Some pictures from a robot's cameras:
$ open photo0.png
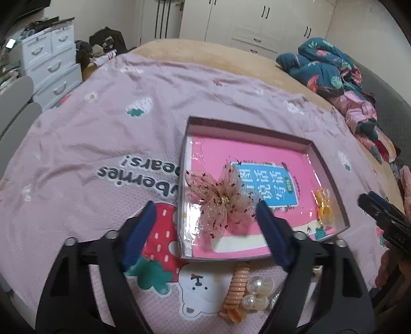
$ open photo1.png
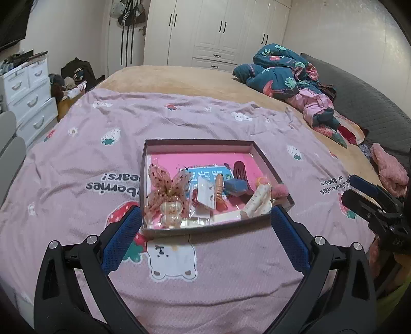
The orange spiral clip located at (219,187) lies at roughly 0.32 m from the camera.
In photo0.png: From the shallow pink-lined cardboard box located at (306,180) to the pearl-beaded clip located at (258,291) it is 0.25 m.
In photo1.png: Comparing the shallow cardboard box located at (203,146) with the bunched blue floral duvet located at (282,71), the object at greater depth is the bunched blue floral duvet.
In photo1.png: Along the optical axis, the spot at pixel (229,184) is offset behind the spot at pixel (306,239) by 0.25 m.
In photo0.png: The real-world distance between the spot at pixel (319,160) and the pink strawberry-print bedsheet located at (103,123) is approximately 0.47 m.
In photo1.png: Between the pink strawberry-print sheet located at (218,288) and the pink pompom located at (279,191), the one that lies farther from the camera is the pink pompom.
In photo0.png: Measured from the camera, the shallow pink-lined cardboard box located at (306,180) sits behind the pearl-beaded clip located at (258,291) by 0.16 m.
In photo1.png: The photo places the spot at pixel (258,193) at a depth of 0.30 m.
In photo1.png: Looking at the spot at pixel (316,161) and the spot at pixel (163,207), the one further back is the spot at pixel (316,161).
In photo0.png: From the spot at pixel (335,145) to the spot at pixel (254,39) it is 2.38 m.
